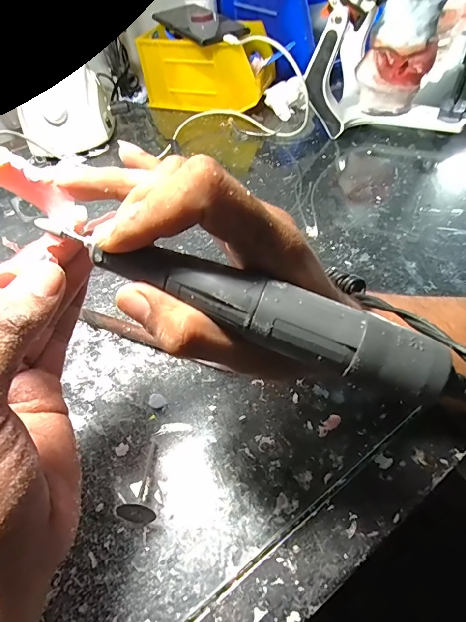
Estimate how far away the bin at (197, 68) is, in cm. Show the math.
Edge pixels: (138, 57), (275, 76)
True size ≈ 20.0 cm
Size in the image = √((275 − 138)² + (76 − 57)²) = 138 px
Focal length ≈ 380 px
Depth = focal length × true size ÷ size in the image = 380 × 20.0 ÷ 138 = 55.1 cm
